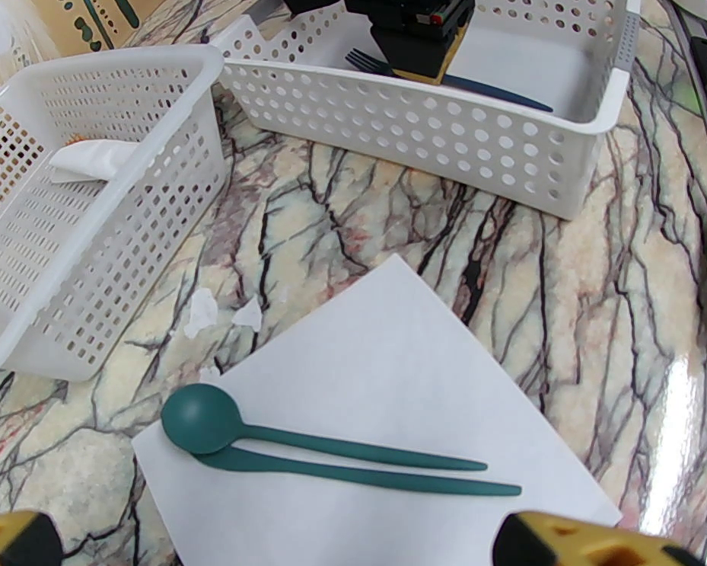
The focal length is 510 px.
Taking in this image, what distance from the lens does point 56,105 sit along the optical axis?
0.436 m

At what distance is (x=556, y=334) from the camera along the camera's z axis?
256 mm

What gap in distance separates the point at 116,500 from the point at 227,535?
8.0cm

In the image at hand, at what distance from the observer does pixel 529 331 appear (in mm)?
261

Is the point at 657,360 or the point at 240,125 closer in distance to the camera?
the point at 657,360

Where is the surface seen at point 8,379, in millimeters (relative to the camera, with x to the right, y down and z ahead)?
(-273, 77, 332)

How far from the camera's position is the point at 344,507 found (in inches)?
9.21

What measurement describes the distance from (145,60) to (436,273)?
0.259 meters

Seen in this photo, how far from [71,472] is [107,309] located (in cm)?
11.3

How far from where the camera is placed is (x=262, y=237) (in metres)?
0.341

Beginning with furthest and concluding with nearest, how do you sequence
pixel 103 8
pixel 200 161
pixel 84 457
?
pixel 103 8 → pixel 200 161 → pixel 84 457

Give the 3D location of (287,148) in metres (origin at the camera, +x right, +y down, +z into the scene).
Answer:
(-0.050, -0.104, 0.383)

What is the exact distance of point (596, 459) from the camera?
0.708ft

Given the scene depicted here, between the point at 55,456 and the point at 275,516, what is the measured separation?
0.550ft

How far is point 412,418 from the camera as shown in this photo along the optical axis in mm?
252

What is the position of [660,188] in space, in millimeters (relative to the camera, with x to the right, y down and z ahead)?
(208, -63, 284)

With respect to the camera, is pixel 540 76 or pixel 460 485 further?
pixel 540 76

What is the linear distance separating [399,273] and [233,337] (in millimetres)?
108

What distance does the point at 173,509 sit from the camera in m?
0.250

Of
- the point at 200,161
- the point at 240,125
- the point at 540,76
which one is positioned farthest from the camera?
the point at 240,125

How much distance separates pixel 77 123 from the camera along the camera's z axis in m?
0.444

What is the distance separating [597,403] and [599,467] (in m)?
0.033

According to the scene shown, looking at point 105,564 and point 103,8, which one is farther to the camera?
point 103,8
